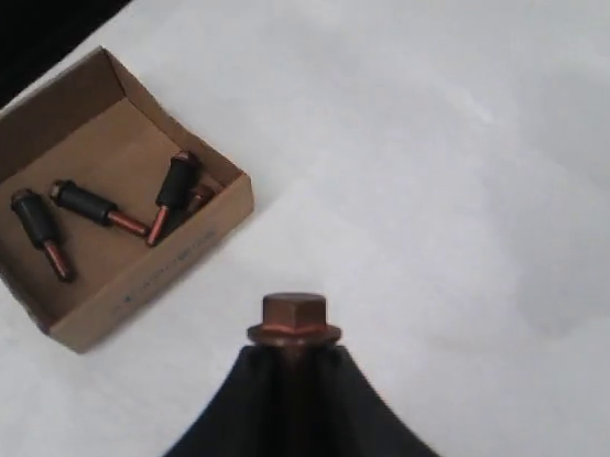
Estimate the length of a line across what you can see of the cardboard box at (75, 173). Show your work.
Actual size ≈ 14.5 cm
Edges: (14, 103), (171, 283)
Apparent size = √((171 - 14)² + (283 - 103)²) = 239 px
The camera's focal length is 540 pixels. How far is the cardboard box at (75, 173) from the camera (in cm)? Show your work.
Distance from the camera = focal length · actual size / apparent size = 540 · 14.5 / 239 = 32.8 cm
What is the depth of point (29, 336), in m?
0.336
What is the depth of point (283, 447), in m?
0.108
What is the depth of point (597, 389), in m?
0.331
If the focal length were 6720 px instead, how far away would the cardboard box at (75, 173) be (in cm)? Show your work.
Distance from the camera = focal length · actual size / apparent size = 6720 · 14.5 / 239 = 407.7 cm
